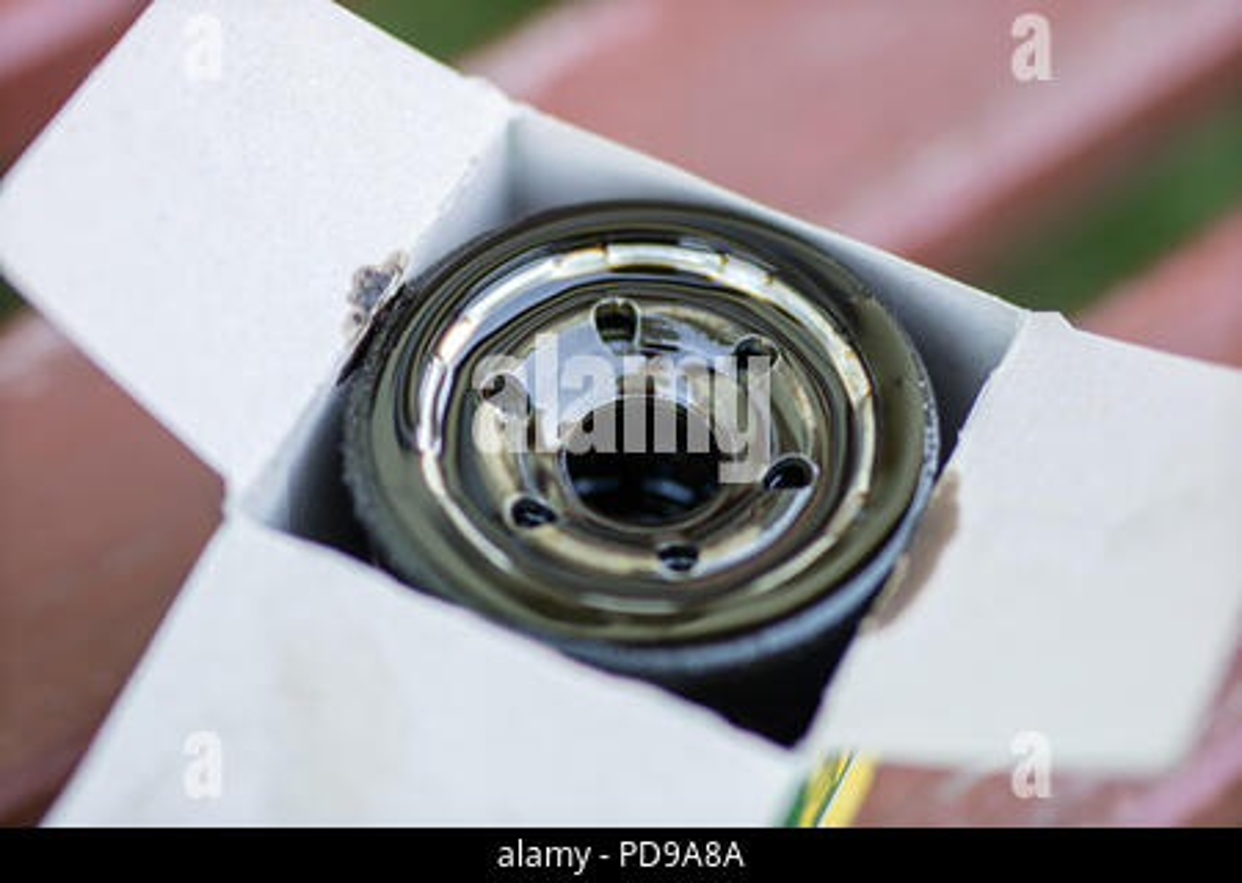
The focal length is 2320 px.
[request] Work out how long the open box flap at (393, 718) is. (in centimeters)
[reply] 7.5 cm
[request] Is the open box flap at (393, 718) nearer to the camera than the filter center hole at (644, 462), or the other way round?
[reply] the open box flap
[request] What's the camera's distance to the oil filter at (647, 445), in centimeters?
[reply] 30.8 cm
